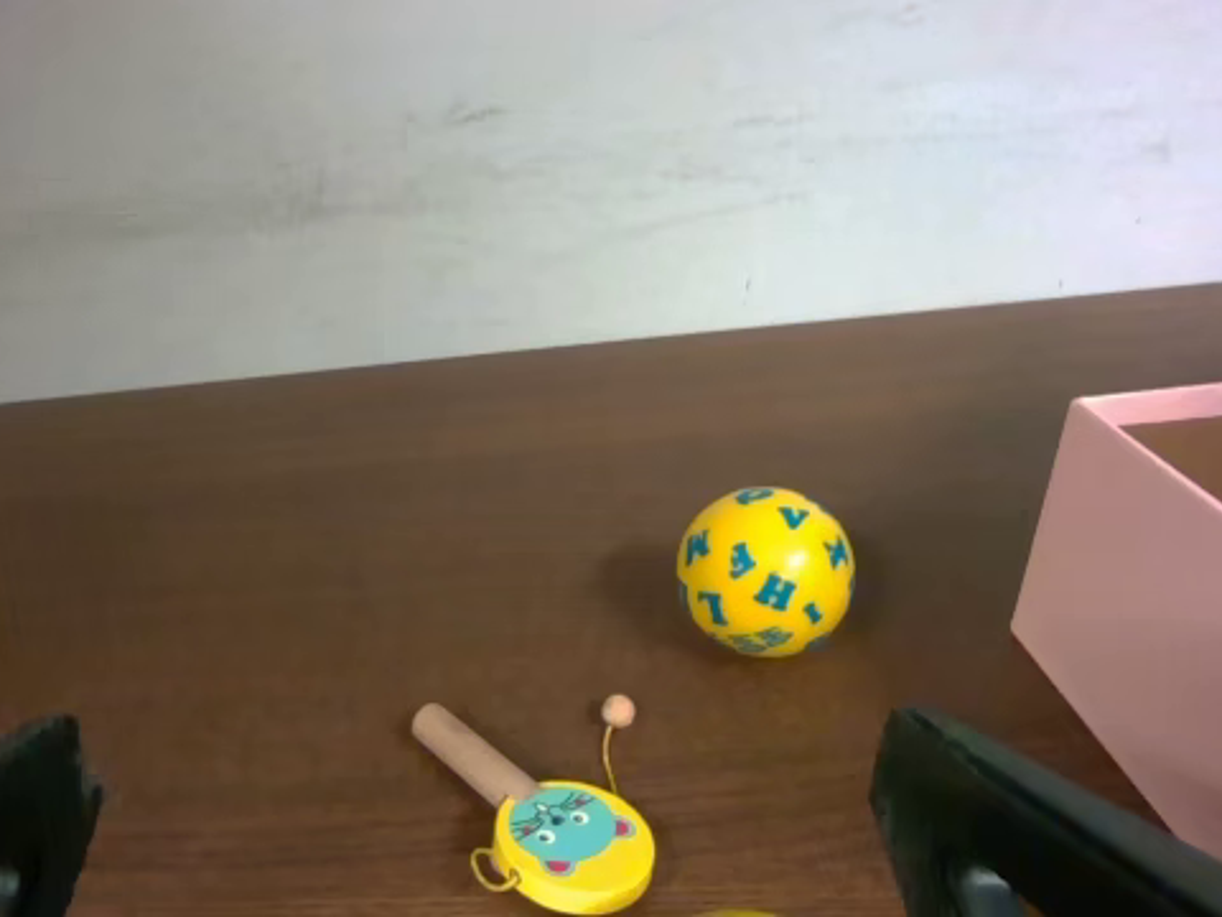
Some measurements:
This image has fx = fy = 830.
Query: If a vertical crop line were drawn between the yellow ball and the yellow rattle drum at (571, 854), which side, left or right, should you keep to retain the yellow ball?
Result: right
Query: After swapping the positions of the yellow rattle drum and the yellow ball in an editor, which side of the yellow ball is the yellow rattle drum on, right or left?
Result: right
